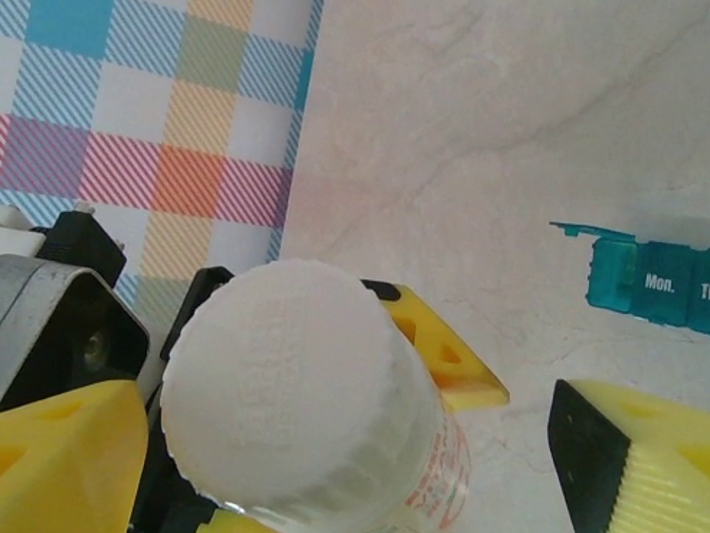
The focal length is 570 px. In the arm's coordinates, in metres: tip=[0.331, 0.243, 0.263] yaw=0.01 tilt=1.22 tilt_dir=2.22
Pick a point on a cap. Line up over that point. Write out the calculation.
Cap: pixel (281, 373)
Going straight down, the gripper lands at: (348, 408)
Gap right in the picture ≈ 0.004 m
Gap up in the picture ≈ 0.004 m
Picture right, in the arm's axes = (cos(yaw), sin(yaw)) = (cos(0.01), sin(0.01)) = (1.000, 0.010)
Picture up, in the arm's axes = (-sin(yaw), cos(yaw)) = (-0.010, 1.000)
Move = gap right × picture right + gap up × picture up = 0.004 × (1.000, 0.010) + 0.004 × (-0.010, 1.000) = (0.004, 0.004) m
Target = tip + move = (0.331, 0.243) + (0.004, 0.004) = (0.335, 0.247) m
Length of the move = √(0.004² + 0.004²) = 0.006 m
Already lined up (within 0.02 m)? 0.006 < 0.02, so yes
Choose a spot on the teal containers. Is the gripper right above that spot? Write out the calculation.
Teal containers: pixel (684, 291)
Going straight down, the gripper lands at: (348, 408)
Gap right in the picture ≈ -0.057 m (as if seen from straight overhead; perspective puts the point's pixel right of the landing spot)
Gap up in the picture ≈ 0.056 m
Picture right, in the arm's axes = (cos(yaw), sin(yaw)) = (cos(0.01), sin(0.01)) = (1.000, 0.010)
Picture up, in the arm's axes = (-sin(yaw), cos(yaw)) = (-0.010, 1.000)
Move = gap right × picture right + gap up × picture up = -0.057 × (1.000, 0.010) + 0.056 × (-0.010, 1.000) = (-0.058, 0.055) m
Target = tip + move = (0.331, 0.243) + (-0.058, 0.055) = (0.273, 0.298) m
Length of the move = √((-0.058)² + 0.055²) = 0.080 m
Lined up (within 0.02 m)? 0.080 ≥ 0.02, so no
